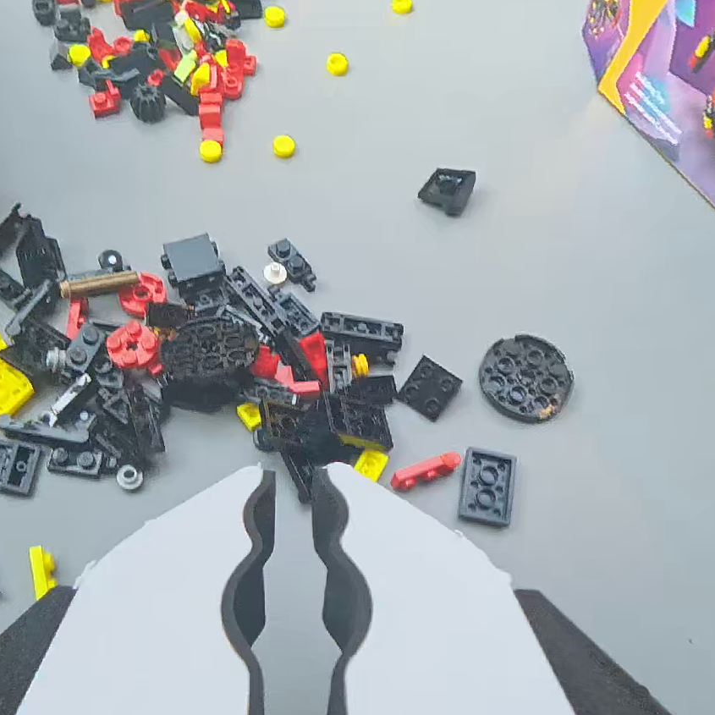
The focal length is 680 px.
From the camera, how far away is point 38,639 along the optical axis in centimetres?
7.6

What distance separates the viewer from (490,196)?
0.292m

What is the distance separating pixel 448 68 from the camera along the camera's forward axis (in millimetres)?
328

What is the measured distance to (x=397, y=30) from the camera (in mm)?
336

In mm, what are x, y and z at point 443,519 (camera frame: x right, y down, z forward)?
(26, 54, 214)

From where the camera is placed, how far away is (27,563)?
18.4 cm

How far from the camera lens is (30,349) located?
217 millimetres

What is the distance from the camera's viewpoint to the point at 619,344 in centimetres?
26.2

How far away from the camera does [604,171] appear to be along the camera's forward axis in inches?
12.14

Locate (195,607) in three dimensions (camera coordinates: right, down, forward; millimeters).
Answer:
(-22, 34, 84)

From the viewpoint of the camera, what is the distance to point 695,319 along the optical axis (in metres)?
0.274
